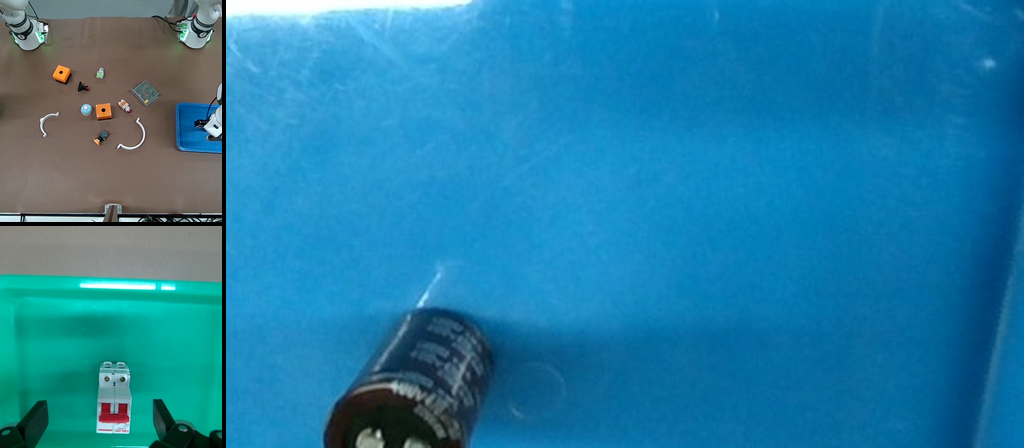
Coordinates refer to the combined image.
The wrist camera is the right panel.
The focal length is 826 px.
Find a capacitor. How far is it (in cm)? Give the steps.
Pixel: (413, 410)
Edges: (350, 389), (472, 426)
Size in the image = √((472 - 350)² + (426 - 389)²) = 127 px
Real size ≈ 2.6 cm
Depth = focal length · real size / size in the image = 826 · 2.6 / 127 = 16.9 cm
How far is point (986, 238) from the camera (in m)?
0.20
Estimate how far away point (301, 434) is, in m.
0.23
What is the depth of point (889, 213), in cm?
19.7
